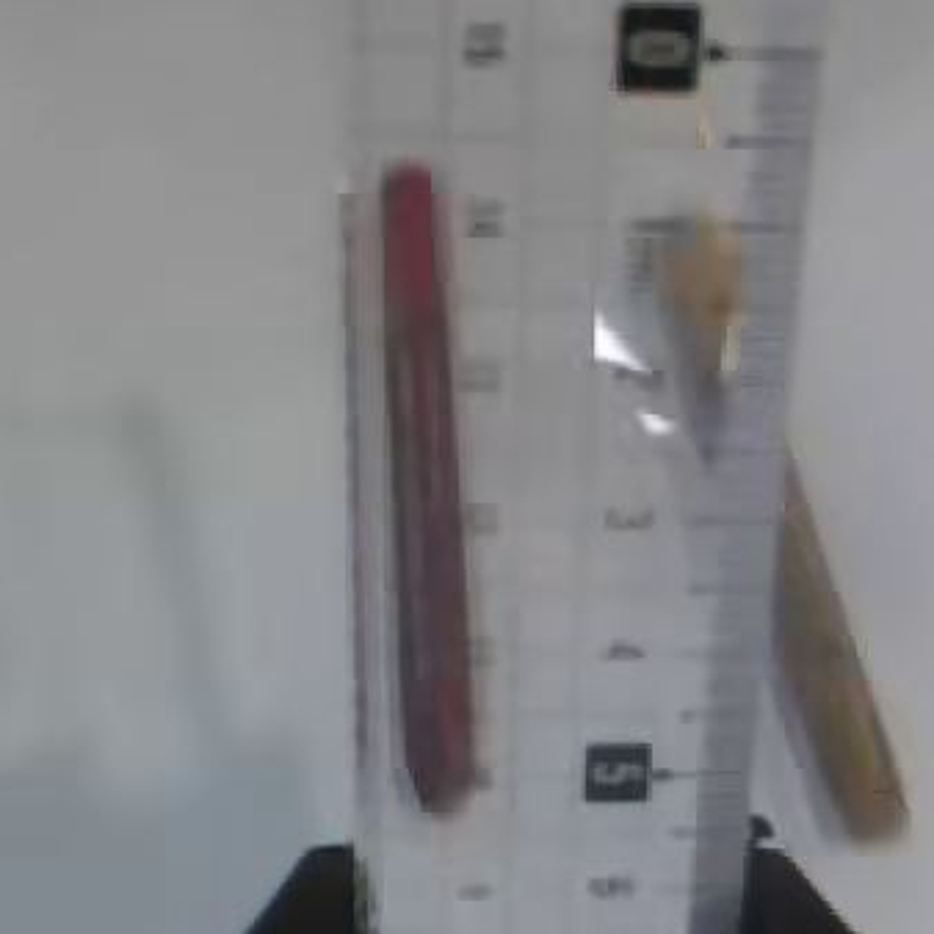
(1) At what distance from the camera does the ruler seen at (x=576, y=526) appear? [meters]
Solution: Its depth is about 0.102 meters.
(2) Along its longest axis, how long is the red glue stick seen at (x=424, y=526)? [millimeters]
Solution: About 51 millimeters, I think.
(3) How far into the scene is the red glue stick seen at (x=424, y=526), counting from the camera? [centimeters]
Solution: Approximately 10.4 centimeters.
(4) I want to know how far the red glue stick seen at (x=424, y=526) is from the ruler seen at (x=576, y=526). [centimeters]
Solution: Roughly 1.2 centimeters in a straight line.
